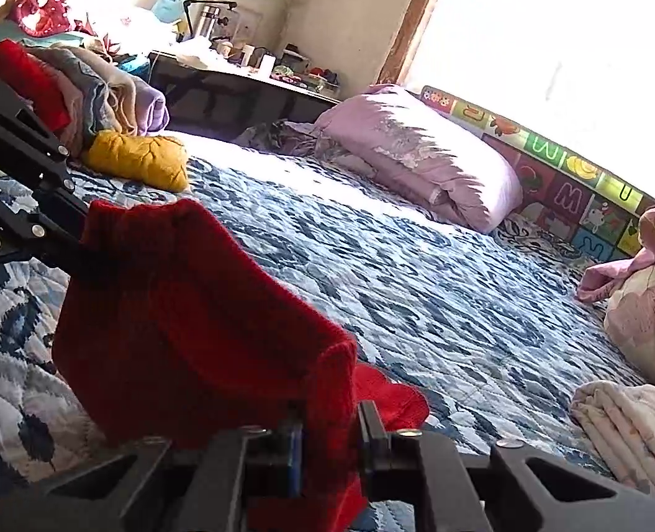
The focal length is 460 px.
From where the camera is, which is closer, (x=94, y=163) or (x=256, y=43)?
(x=94, y=163)

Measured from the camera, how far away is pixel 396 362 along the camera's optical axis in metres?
0.49

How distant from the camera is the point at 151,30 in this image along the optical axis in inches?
60.25

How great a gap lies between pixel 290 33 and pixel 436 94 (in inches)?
39.17

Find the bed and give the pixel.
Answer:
(462, 280)

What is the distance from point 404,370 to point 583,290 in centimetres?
103.1

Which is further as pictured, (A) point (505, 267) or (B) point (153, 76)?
(B) point (153, 76)

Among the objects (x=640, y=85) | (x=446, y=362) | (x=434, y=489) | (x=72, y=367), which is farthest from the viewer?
(x=640, y=85)

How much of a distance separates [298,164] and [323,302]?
2.869ft

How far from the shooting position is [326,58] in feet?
7.46

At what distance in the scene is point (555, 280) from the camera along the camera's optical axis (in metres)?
1.29

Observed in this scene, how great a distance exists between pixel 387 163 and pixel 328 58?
1.11 meters

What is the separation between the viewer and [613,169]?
1.64 metres

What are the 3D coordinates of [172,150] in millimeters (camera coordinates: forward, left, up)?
(772, 274, 208)

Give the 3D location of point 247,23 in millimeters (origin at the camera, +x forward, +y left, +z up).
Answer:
(2212, 425, 1303)

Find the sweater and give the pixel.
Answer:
(189, 324)

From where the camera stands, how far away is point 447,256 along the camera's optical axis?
0.99 metres

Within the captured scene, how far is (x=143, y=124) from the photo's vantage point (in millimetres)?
794

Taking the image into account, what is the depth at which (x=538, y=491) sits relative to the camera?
64mm
